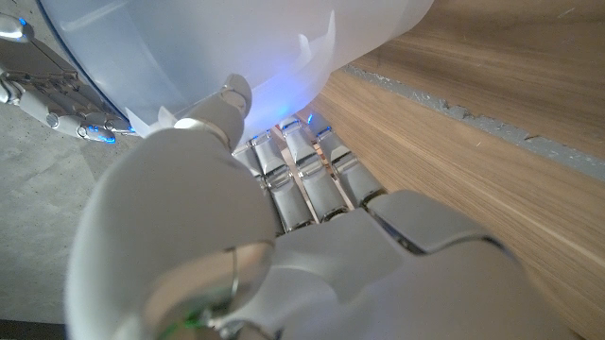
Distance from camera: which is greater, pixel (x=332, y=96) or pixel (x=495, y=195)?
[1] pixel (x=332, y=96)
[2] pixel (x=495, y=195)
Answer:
1
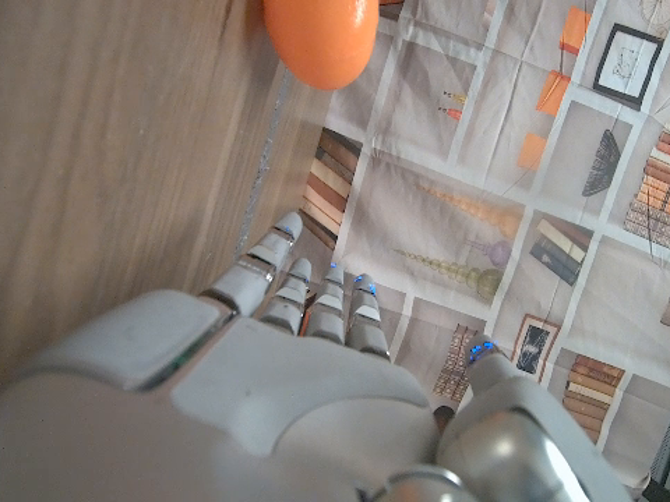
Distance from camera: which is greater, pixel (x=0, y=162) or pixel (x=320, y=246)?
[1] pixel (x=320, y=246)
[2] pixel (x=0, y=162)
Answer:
1
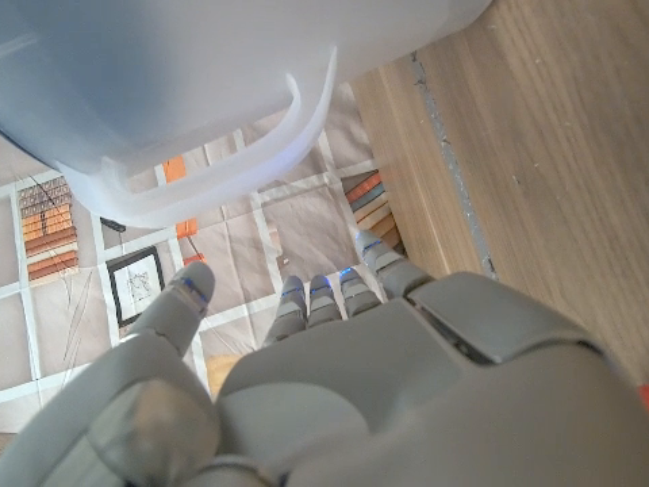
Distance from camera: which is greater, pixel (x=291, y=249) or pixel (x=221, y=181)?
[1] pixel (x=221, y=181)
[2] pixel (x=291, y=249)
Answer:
2
